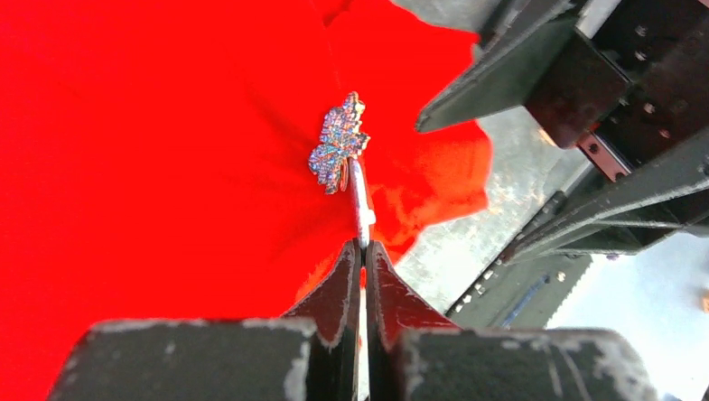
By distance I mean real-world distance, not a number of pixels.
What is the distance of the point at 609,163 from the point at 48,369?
310 millimetres

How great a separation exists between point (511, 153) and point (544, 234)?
0.780 feet

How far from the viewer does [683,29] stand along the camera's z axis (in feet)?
0.526

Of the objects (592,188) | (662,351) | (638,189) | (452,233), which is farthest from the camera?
(662,351)

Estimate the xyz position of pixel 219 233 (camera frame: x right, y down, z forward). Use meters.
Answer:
(-0.084, 0.021, 0.248)

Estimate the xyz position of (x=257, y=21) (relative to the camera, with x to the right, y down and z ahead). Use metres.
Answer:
(-0.057, -0.106, 0.231)

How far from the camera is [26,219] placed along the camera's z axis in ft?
0.680

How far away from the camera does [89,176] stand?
22.2 cm

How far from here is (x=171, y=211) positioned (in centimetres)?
23.9

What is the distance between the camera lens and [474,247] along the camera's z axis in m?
0.358

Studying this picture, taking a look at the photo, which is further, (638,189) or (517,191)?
(517,191)

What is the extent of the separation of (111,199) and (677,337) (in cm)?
80.6

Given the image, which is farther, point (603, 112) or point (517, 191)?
point (517, 191)

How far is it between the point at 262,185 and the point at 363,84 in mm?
101

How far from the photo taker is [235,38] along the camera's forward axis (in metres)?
0.231

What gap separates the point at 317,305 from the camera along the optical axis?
0.281ft

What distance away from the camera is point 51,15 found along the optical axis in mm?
203

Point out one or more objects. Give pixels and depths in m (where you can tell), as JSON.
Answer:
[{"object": "red garment", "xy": [144, 143], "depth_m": 0.233}, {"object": "brooch", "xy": [340, 143]}]
